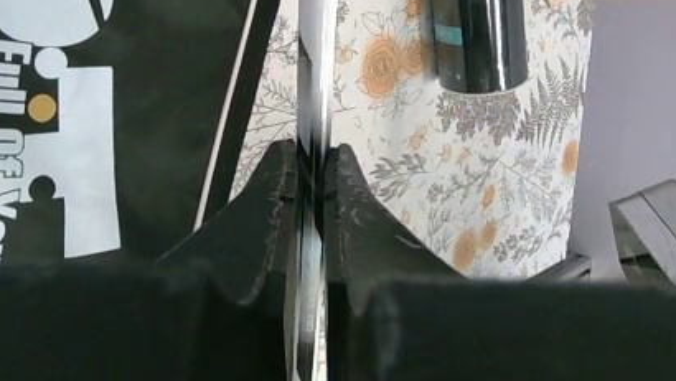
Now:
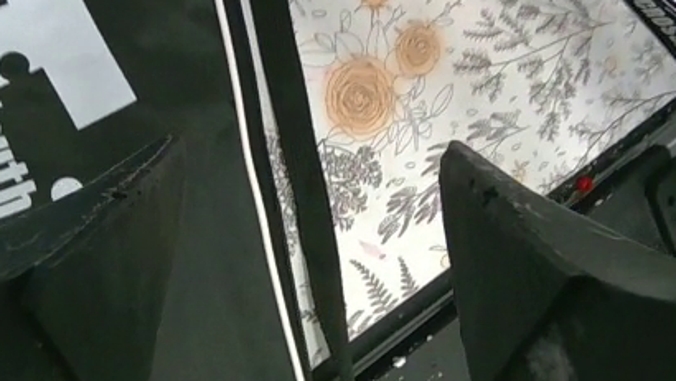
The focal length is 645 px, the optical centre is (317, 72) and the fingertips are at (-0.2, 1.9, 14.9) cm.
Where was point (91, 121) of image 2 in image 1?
[79, 254]
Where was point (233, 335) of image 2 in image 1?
out of view
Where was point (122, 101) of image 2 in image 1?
[109, 245]
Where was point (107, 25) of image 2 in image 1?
[120, 176]
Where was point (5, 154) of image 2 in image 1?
out of view
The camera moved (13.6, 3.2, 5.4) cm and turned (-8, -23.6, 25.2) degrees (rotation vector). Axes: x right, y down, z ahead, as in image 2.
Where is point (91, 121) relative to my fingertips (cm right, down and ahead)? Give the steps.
Match in image 1: (79, 254)
Lens distortion: small
With the camera's turn undone = (79, 254) rotated by (8, 23.6, -25.2) degrees = (423, 178)
Disparity in x = 423 - 91 = 332 px
Pixels from centre = 423 - 317 = 106 px
Depth = (focal length · move right - pixels from centre · move ahead) / disparity = (645 · 13.6 - 106 · 5.4) / 332 = (8772 - 572.4) / 332 = 8199.6 / 332 = 24.7 cm
Right of the camera = (x - centre x) · depth / focal length = (91 - 317) · 24.7 / 645 = -8.7 cm
Down from the camera = (y - centre y) · depth / focal length = (121 - 72) · 24.7 / 645 = 1.9 cm
Offset = (right, down, depth) - fingertips = (-8.7, 1.9, 24.7) - (-0.2, 1.9, 14.9) = (-8.5, 0.0, 9.8) cm
If I closed now, would that point be between the fingertips? no
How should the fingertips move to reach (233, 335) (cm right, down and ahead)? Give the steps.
Match in image 1: out of view, so can't triangulate
Depth ≈ 26.7 cm
Right of the camera = (x - centre x) · depth / focal length = (233 - 317) · 26.7 / 645 = -3.5 cm
Down from the camera = (y - centre y) · depth / focal length = (335 - 72) · 26.7 / 645 = 10.9 cm
Offset = (right, down, depth) - fingertips = (-3.5, 10.9, 26.7) - (-0.2, 1.9, 14.9) = (-3.3, 9.0, 11.8) cm
If I closed now, would that point be between the fingertips? no
